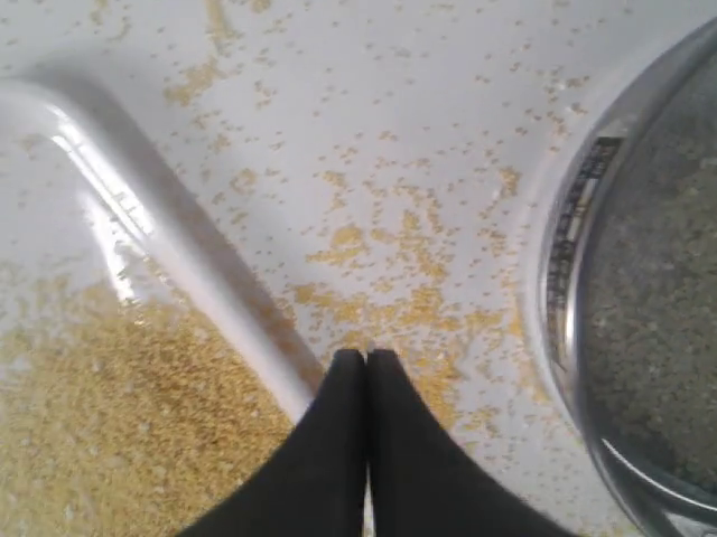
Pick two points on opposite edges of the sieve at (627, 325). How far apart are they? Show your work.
Real size ≈ 13.9 cm
Edges: (627, 88), (627, 512)
Size in the image = 512 - 88 = 424 px
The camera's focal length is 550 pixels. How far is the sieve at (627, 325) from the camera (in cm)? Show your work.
Distance = focal length · real size / size in the image = 550 · 13.9 / 424 = 18.0 cm
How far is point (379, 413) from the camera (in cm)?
8.9
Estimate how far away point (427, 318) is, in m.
0.207
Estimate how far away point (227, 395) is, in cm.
20.8
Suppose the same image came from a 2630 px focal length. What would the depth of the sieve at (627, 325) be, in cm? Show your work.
Distance = focal length · real size / size in the image = 2630 · 13.9 / 424 = 86.2 cm
